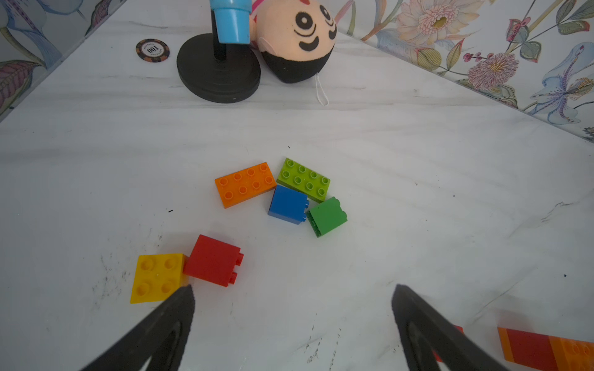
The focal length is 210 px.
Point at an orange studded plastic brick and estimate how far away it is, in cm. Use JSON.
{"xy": [250, 182], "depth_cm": 23.7}
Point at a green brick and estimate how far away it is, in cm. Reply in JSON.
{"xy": [298, 178], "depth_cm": 25.3}
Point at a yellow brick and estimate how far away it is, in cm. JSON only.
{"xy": [159, 277], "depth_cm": 15.9}
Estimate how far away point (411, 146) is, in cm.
34.5
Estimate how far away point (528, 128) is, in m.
0.467
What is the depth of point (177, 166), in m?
0.233
